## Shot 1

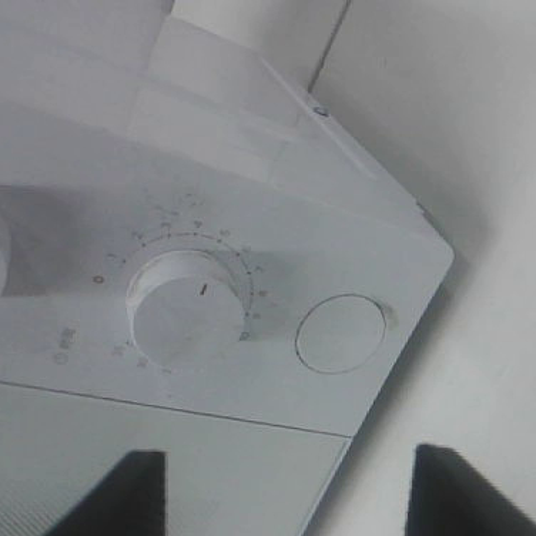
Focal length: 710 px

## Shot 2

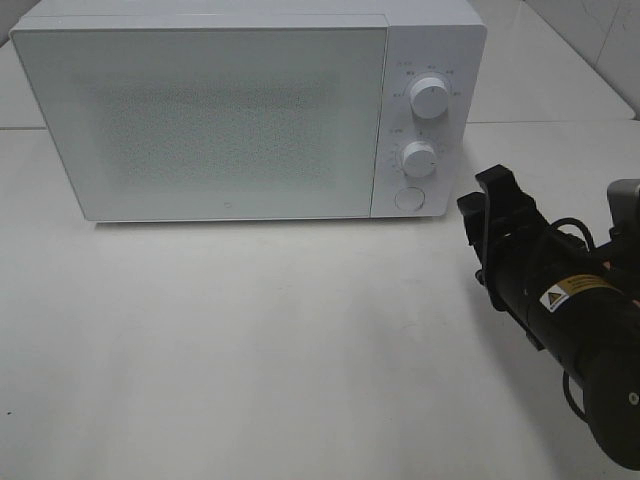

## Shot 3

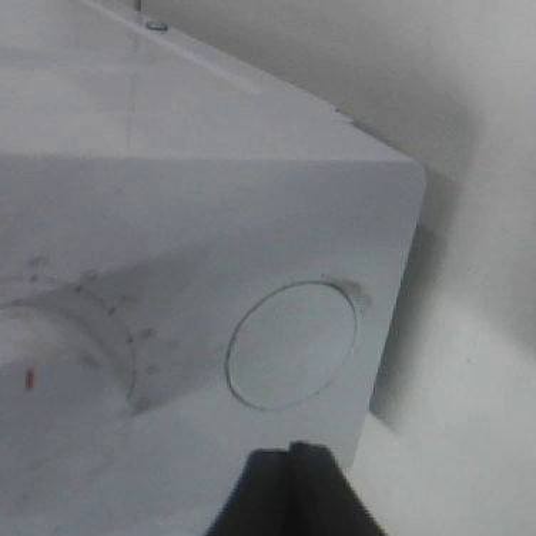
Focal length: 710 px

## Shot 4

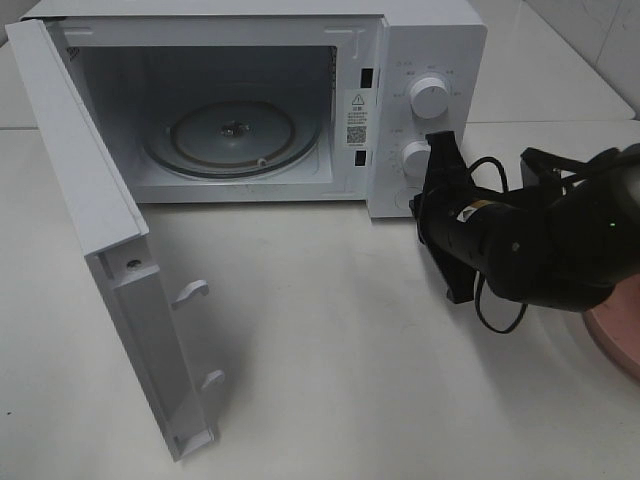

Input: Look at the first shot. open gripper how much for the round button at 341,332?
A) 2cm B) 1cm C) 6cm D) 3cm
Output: D
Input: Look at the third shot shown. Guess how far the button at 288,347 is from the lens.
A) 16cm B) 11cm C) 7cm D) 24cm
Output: A
